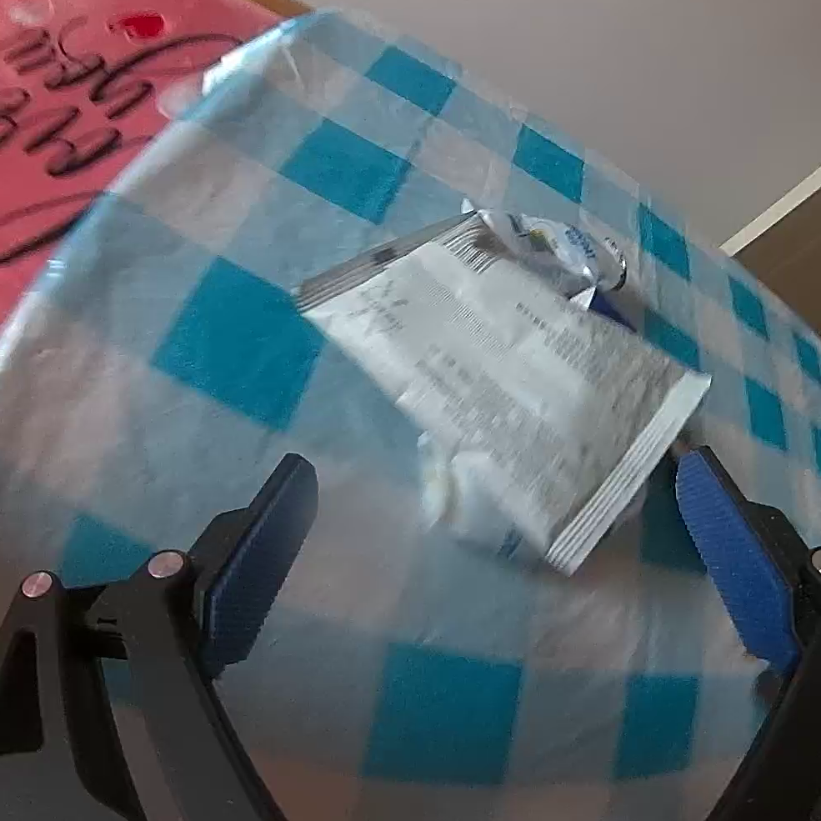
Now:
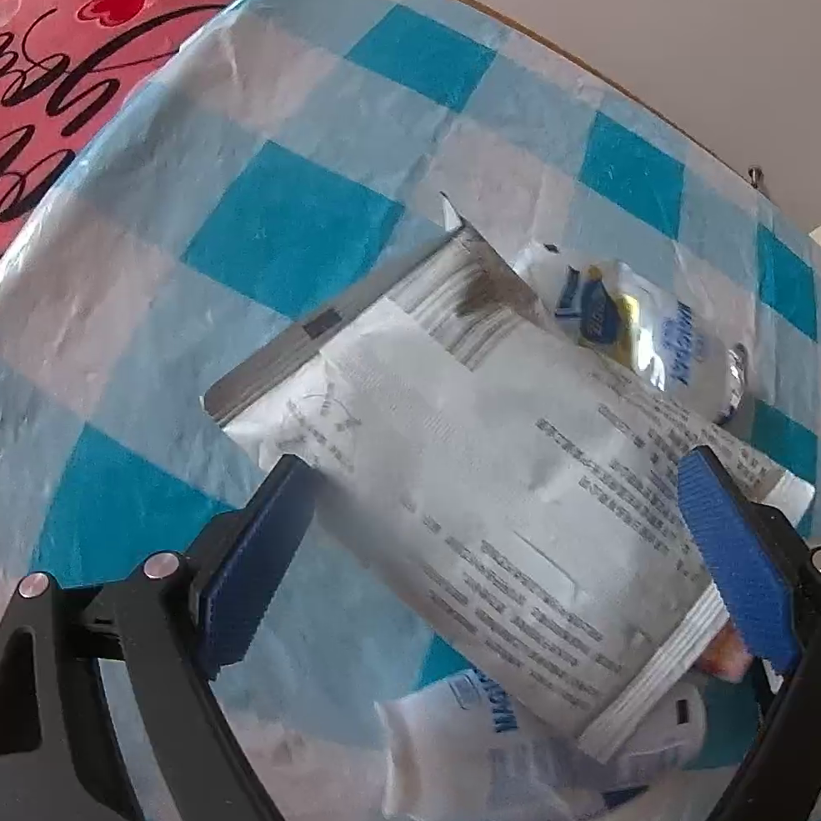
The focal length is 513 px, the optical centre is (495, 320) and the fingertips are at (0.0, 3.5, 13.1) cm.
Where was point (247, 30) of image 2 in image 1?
[299, 49]
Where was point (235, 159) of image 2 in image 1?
[306, 125]
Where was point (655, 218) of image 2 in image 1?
[565, 191]
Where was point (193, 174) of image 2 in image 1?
[282, 129]
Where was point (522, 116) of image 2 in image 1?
[476, 123]
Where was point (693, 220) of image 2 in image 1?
[591, 195]
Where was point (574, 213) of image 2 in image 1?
[511, 182]
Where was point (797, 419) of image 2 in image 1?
[678, 328]
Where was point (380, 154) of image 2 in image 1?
[393, 135]
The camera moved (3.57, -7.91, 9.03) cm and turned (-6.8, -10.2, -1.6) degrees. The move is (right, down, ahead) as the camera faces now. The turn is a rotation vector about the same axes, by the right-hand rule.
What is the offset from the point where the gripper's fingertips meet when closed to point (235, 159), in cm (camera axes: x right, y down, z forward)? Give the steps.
In image 1: (306, 125)
Lens distortion: large, but it has little effect on this depth
Without the rotation = (306, 125) rotated by (6.8, 10.2, 1.6) degrees = (404, 59)
Disparity in x = 404 − 235 = 169 px
Pixels from centre = 404 − 495 = -91 px
Depth = (focal length × move right − pixels from centre × move ahead) ÷ disparity = (513 × 3.57 − (-91) × 9.03) ÷ 169 = (1831.41 − (-821.73)) ÷ 169 = 2653.14 ÷ 169 = 15.7 cm
Right of the camera ≈ -9.1 cm
Down from the camera ≈ -5.6 cm
From the fingertips = (right, down, depth) − fingertips = (-9.1, -5.6, 15.7) − (0.0, 3.5, 13.1) = (-9.1, -9.1, 2.6) cm
Would closing now pinch that exact spot? no
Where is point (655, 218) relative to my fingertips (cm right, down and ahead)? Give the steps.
In image 1: (565, 191)
Lens distortion: small
Without the rotation = (565, 191) rotated by (6.8, 10.2, 1.6) degrees = (671, 120)
Disparity in y = 120 − 218 = -98 px
Pixels from centre = 120 − 320 = -200 px
Depth = (focal length × move down − pixels from centre × move ahead) ÷ disparity = (513 × (-7.91) − (-200) × 9.03) ÷ (-98) = (-4057.83 − (-1806)) ÷ (-98) = -2251.83 ÷ (-98) = 23.0 cm
Right of the camera ≈ 7.5 cm
Down from the camera ≈ -4.8 cm
From the fingertips = (right, down, depth) − fingertips = (7.5, -4.8, 23.0) − (0.0, 3.5, 13.1) = (7.5, -8.3, 9.9) cm
Would closing now pinch that exact spot? no
